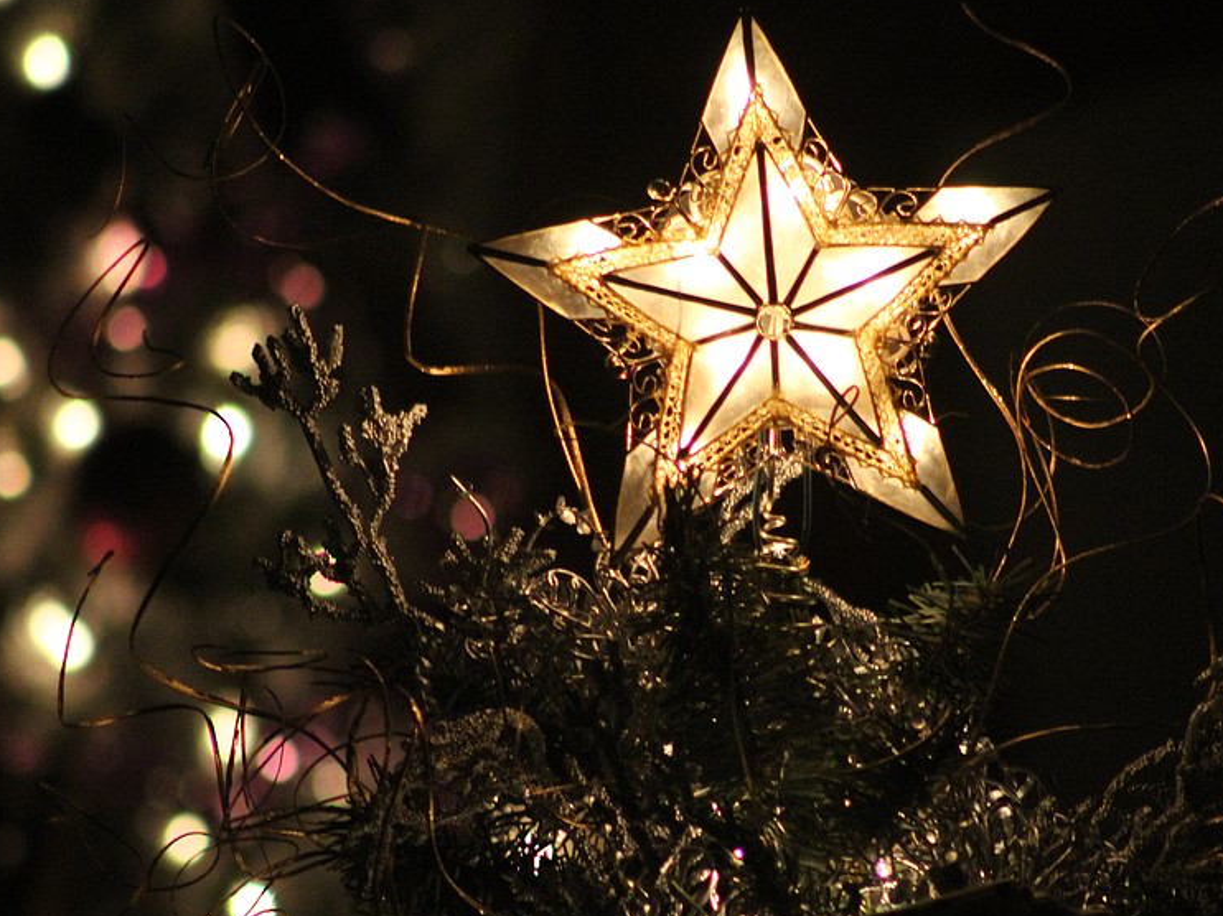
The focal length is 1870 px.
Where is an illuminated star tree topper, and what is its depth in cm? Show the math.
Position in the image: (773, 307)
Opposite edges: (480, 252), (935, 325)
Apparent size = √((935 − 480)² + (325 − 252)²) = 461 px
Physical size ≈ 18.0 cm
Distance = focal length × physical size ÷ apparent size = 1870 × 18.0 ÷ 461 = 73.0 cm
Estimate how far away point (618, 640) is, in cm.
59.9
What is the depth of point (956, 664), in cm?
64.5
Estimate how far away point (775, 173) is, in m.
0.720
